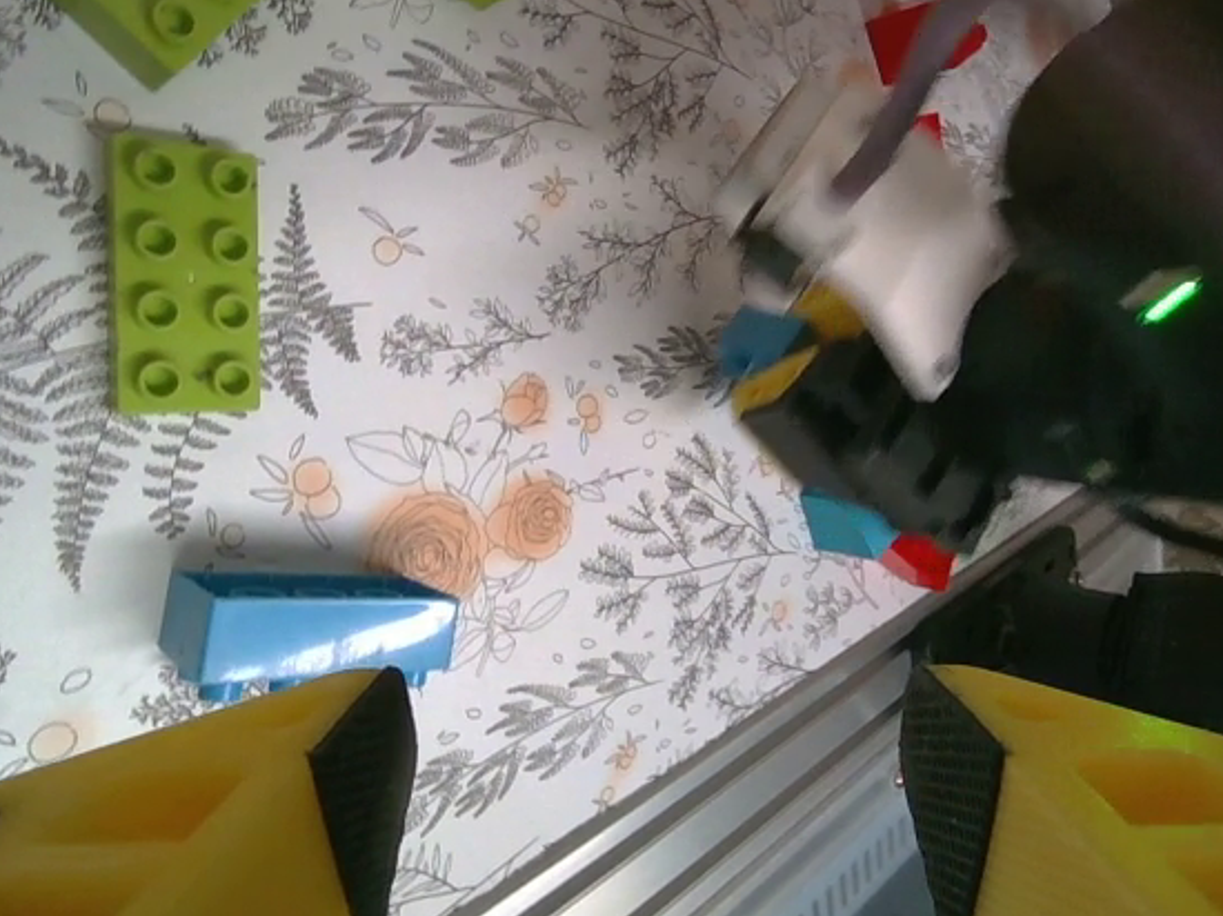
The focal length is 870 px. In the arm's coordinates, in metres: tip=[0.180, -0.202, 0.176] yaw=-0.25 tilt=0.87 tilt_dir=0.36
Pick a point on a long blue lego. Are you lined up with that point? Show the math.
Long blue lego: pixel (241, 628)
Spot straight below the gripper: (187, 538)
Offset right in the picture ≈ 0.002 m
Offset up in the picture ≈ -0.016 m
Picture right, in the arm's axes = (cos(yaw), sin(yaw)) = (cos(-0.25), sin(-0.25)) = (0.969, -0.247)
Picture up, in the arm's axes = (-sin(yaw), cos(yaw)) = (0.247, 0.969)
Move = offset right * picture right + offset up * picture up = 0.002 * (0.969, -0.247) + (-0.016) * (0.247, 0.969) = (-0.002, -0.016) m
Target = tip + move = (0.180, -0.202) + (-0.002, -0.016) = (0.178, -0.218) m
Distance to move = sqrt((-0.002)^2 + (-0.016)^2) = 0.016 m
Lined up (within 0.02 m)? 0.016 < 0.02, so yes
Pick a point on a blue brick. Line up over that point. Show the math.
Blue brick: pixel (843, 528)
Spot straight below the gripper: (187, 538)
Offset right in the picture ≈ 0.253 m
Offset up in the picture ≈ -0.025 m
Picture right, in the arm's axes = (cos(yaw), sin(yaw)) = (cos(-0.25), sin(-0.25)) = (0.969, -0.247)
Picture up, in the arm's axes = (-sin(yaw), cos(yaw)) = (0.247, 0.969)
Move = offset right * picture right + offset up * picture up = 0.253 * (0.969, -0.247) + (-0.025) * (0.247, 0.969) = (0.239, -0.087) m
Target = tip + move = (0.180, -0.202) + (0.239, -0.087) = (0.419, -0.289) m
Distance to move = sqrt(0.239^2 + (-0.087)^2) = 0.254 m
Lined up before the move (within 0.02 m)? 0.254 >= 0.02, so no
